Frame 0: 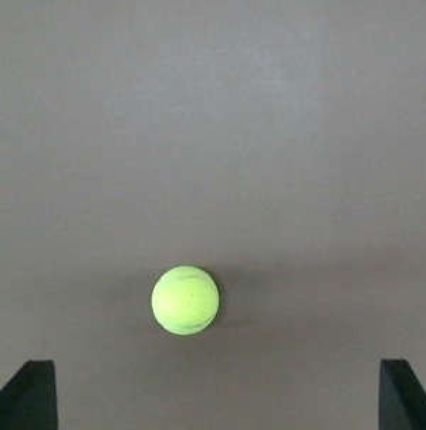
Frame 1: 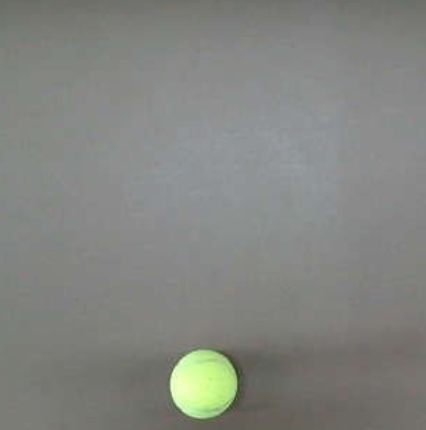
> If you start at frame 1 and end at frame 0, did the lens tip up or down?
down
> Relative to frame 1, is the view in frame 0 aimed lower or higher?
lower
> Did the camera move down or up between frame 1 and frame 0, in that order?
down
